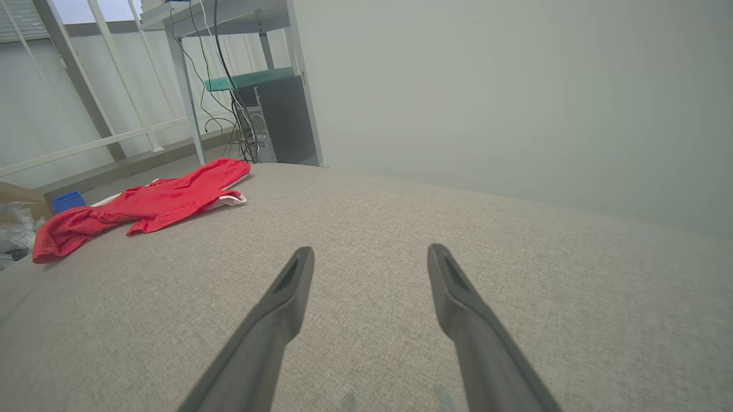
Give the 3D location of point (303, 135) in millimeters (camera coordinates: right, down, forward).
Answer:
(-387, -571, 1739)

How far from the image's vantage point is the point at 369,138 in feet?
2.451

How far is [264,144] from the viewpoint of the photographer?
4.958ft

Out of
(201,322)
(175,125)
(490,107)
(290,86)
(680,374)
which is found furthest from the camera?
(175,125)

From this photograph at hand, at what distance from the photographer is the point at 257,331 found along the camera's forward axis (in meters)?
0.070

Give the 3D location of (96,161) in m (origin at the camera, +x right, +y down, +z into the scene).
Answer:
(-1.776, -0.444, 1.805)

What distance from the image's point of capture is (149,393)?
0.163m

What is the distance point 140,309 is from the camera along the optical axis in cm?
22.3

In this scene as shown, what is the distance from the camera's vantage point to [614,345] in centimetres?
14.9

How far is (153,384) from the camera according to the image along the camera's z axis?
16.8 cm

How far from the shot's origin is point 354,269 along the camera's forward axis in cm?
22.8

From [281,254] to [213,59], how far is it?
8.663 feet

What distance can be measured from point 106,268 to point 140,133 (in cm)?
219.7

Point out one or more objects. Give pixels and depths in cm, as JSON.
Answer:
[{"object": "garment", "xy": [148, 206], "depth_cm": 36.3}]

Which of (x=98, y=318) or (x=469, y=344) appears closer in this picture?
(x=469, y=344)

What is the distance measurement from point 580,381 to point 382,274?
0.131 meters

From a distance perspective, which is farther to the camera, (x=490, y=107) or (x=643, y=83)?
(x=490, y=107)

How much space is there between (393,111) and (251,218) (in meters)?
0.474
